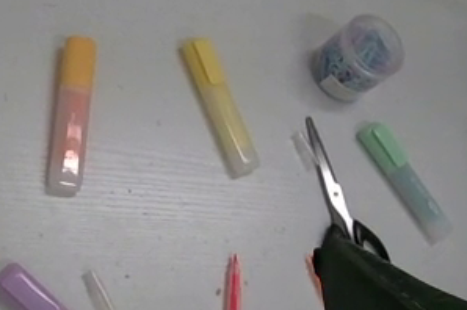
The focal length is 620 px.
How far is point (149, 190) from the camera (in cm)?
45.5
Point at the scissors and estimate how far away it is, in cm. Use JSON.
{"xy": [340, 218], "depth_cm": 50.5}
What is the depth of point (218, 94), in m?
0.487
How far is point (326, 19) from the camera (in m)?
0.573
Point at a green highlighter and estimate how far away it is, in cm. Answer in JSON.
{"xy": [376, 136], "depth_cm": 53.1}
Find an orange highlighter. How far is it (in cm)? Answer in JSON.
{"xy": [66, 163], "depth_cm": 42.8}
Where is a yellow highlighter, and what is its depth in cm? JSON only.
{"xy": [198, 50], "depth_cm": 49.1}
